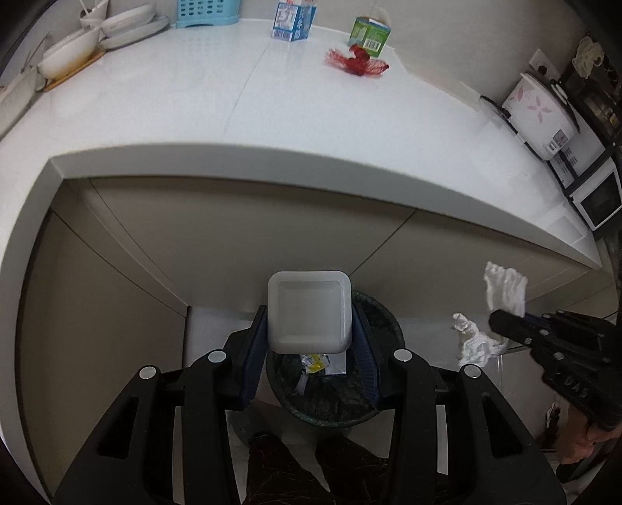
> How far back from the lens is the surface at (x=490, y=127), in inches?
Around 13.3 in.
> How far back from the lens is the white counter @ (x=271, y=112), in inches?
Around 6.9 in.
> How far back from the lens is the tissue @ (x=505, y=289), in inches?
Around 5.3 in.
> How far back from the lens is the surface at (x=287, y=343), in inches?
Around 4.1 in.
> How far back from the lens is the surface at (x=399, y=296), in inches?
Around 22.8 in.
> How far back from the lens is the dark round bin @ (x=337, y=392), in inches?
Around 21.1 in.
